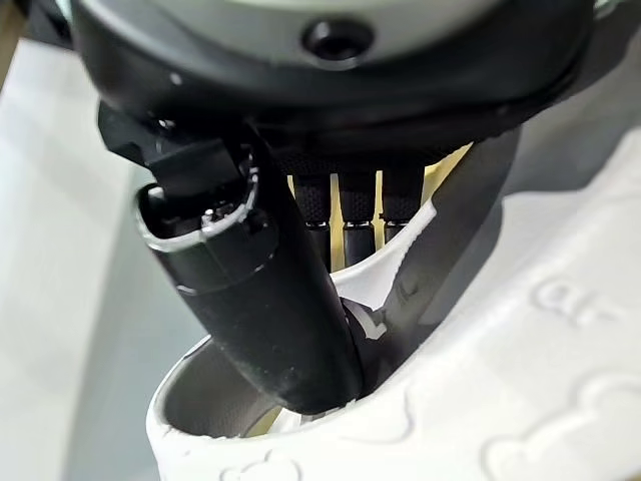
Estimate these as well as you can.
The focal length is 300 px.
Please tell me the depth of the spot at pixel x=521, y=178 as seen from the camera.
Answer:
Looks like 6.4 cm.
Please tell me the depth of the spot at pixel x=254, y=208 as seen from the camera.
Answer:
Looks like 5.0 cm.
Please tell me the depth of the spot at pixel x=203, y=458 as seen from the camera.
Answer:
Looks like 6.4 cm.
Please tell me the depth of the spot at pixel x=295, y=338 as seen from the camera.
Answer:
Looks like 7.0 cm.
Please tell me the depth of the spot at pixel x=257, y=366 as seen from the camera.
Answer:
Looks like 7.4 cm.
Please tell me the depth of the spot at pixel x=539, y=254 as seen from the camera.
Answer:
Looks like 4.9 cm.
